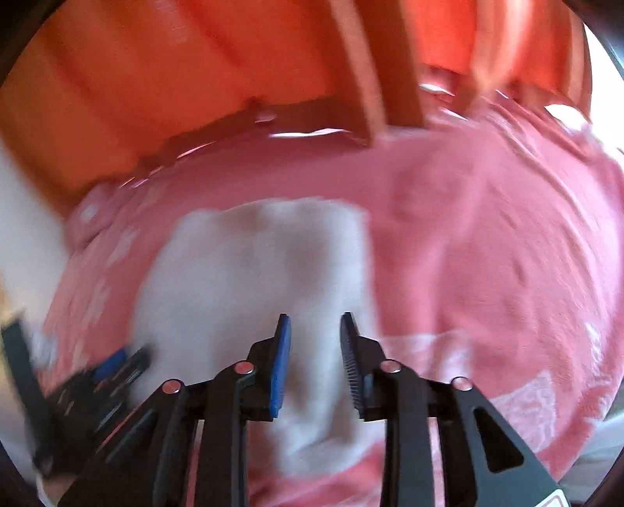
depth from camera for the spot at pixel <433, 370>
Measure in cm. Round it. 15 centimeters.
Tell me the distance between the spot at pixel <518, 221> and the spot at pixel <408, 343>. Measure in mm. 198 millimeters.
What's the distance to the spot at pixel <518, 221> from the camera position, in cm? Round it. 21 centimeters.
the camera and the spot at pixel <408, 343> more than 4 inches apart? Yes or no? Yes.
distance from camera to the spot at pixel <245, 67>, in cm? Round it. 33 centimeters.
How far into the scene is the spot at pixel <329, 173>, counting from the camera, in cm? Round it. 31 centimeters.
